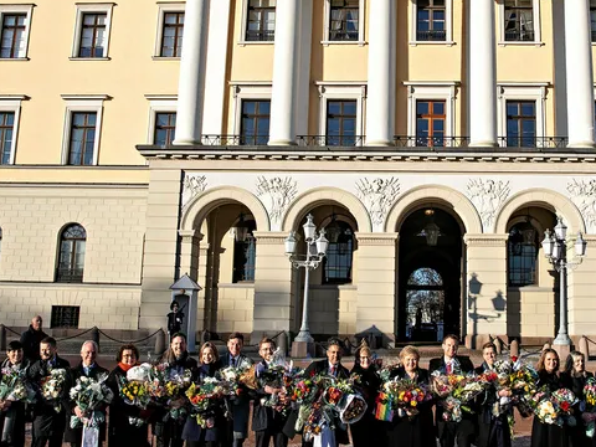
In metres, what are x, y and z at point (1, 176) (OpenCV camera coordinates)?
(-12.89, -2.05, 33.02)

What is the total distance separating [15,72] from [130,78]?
550 cm

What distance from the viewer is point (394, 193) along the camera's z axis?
25055 mm

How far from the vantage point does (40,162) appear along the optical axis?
1296 inches

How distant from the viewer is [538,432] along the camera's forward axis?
22.5 feet

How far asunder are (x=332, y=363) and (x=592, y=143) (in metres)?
20.6

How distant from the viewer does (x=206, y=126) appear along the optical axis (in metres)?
30.3

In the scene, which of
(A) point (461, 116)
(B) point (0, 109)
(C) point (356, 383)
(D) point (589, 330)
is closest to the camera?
(C) point (356, 383)

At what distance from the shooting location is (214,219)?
28888mm

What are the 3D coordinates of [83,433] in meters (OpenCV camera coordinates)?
(-2.08, 2.07, 7.26)

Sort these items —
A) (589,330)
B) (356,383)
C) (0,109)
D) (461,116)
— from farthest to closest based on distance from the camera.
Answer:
(0,109) → (461,116) → (589,330) → (356,383)

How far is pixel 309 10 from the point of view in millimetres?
30280

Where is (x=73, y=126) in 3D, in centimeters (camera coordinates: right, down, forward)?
(-989, -436, 3317)

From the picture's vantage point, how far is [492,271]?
79.6ft

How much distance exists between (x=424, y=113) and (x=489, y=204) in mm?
5868

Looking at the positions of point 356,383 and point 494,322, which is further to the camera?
point 494,322

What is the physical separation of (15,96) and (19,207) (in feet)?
16.9

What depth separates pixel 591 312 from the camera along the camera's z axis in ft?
77.4

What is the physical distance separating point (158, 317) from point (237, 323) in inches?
165

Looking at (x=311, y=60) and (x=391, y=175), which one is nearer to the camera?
(x=391, y=175)

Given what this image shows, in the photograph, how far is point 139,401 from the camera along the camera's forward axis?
7114 millimetres

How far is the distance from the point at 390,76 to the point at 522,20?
6.97 meters
